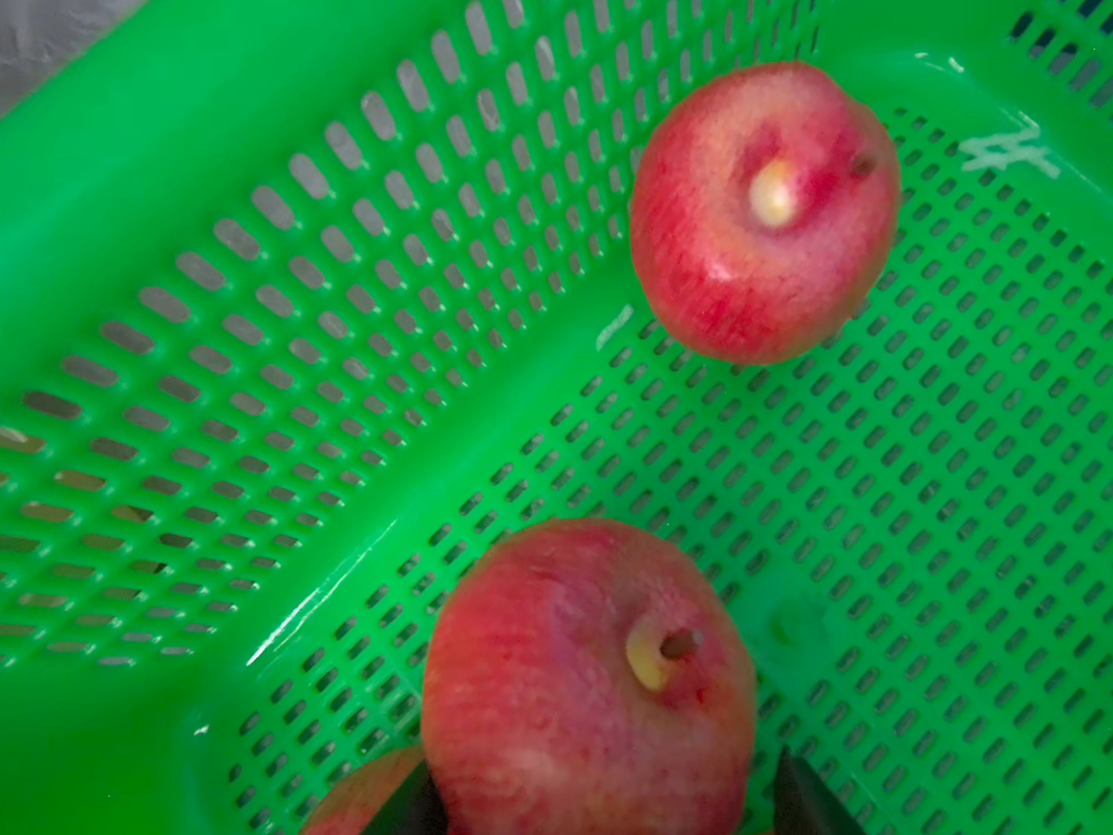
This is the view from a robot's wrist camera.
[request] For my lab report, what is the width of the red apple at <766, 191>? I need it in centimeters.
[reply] Around 5.7 cm, I'd say.
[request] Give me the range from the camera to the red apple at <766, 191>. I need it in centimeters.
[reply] The depth is 11.2 cm.
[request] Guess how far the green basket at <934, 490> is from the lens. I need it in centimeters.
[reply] Approximately 15.4 cm.
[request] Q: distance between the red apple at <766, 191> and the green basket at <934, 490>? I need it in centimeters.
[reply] Just about 9.2 cm.
